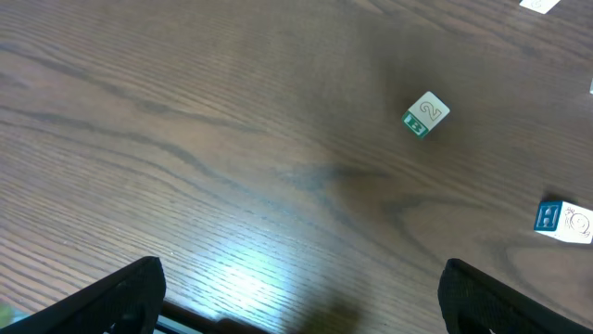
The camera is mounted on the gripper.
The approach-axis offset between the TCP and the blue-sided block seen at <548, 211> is 0.169 m.
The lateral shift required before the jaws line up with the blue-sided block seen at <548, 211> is 0.242 m to the right.
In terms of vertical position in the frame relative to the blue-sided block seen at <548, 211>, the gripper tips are further down.
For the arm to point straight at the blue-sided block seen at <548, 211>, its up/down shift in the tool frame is 0.093 m down.
